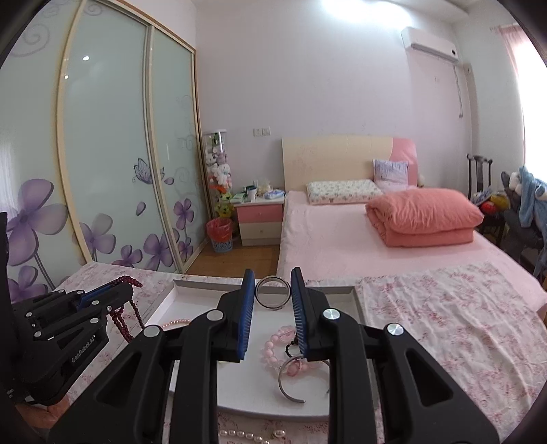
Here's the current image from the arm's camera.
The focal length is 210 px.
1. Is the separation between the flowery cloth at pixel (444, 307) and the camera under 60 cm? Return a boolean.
true
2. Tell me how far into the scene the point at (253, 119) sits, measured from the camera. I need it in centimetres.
approximately 200.2 cm
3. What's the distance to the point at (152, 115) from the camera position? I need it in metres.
approximately 1.240 m
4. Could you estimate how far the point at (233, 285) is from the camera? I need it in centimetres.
approximately 34.1 cm
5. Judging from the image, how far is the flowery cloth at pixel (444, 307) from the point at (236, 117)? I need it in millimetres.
approximately 2260 mm
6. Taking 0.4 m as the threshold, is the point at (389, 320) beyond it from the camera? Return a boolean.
false
